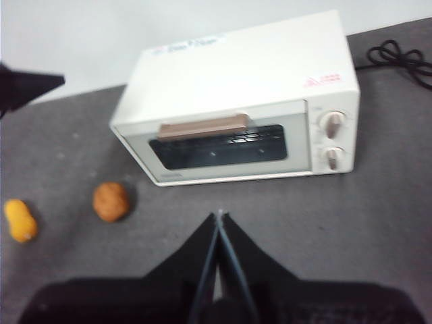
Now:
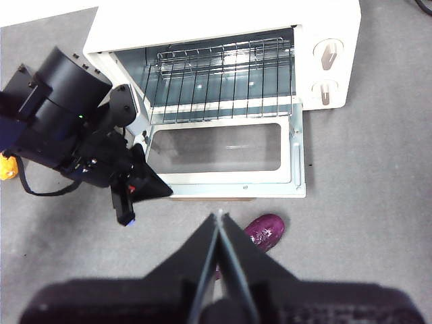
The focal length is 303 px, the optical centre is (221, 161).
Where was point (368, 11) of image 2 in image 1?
[368, 85]
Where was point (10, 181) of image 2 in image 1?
[28, 245]
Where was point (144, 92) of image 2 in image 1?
[159, 158]
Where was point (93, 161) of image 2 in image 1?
moved
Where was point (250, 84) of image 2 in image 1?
[260, 150]
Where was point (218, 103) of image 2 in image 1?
[230, 166]
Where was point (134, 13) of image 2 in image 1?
[156, 91]
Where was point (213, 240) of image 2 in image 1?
on the gripper
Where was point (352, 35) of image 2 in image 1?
[351, 107]
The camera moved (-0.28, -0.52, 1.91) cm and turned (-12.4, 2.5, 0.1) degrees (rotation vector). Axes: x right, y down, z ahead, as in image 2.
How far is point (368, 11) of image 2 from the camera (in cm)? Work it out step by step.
Match in image 1: (368, 85)
Lens distortion: small
With the camera's turn undone = (368, 85) rotated by (12.4, -2.5, -0.1) degrees = (363, 12)
Parallax in x = 363 - 368 = -5 px, too small to triangulate
Depth by eye ≈ 60.7 cm
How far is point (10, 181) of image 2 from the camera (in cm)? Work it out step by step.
Match in image 1: (28, 245)
Lens distortion: small
With the camera's turn undone = (28, 245) rotated by (12.4, -2.5, -0.1) degrees = (16, 179)
Parallax in x = 16 - 10 = 6 px, too small to triangulate
Depth by eye ≈ 60.6 cm
